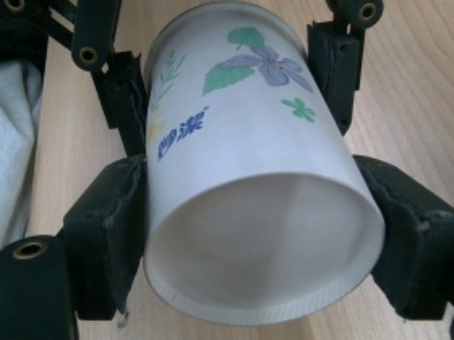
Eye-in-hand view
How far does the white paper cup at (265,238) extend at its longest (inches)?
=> Approximately 3.3in.
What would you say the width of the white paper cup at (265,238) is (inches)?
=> Approximately 1.7in.
